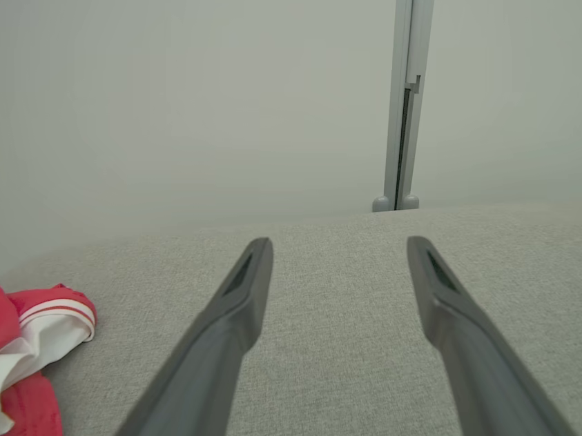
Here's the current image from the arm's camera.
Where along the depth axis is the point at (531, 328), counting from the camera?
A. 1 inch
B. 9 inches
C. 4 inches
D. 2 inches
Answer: B.
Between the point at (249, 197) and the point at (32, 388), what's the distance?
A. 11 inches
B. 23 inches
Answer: B.
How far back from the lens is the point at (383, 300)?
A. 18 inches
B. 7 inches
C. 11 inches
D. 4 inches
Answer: C.
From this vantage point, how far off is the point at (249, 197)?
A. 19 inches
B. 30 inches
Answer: B.
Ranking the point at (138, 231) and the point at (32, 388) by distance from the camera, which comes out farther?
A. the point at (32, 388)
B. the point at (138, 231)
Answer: B.
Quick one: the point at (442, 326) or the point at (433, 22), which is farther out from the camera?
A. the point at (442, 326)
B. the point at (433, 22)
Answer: B.
